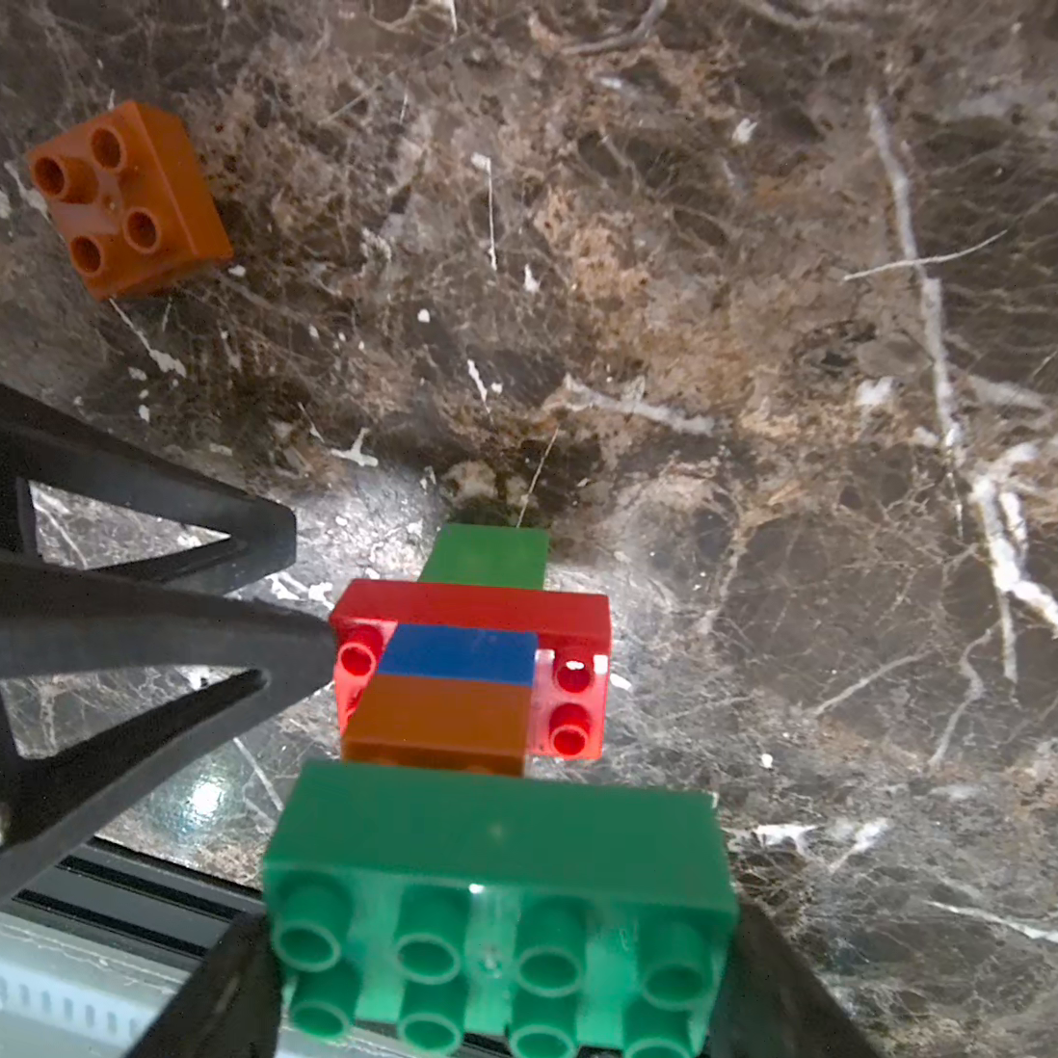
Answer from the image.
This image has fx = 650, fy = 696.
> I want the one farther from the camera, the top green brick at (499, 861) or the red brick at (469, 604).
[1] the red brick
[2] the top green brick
1
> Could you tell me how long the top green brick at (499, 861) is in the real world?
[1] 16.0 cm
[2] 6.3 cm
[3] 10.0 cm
2
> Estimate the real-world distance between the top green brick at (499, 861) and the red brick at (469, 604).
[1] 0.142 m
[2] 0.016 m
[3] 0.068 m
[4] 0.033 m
3
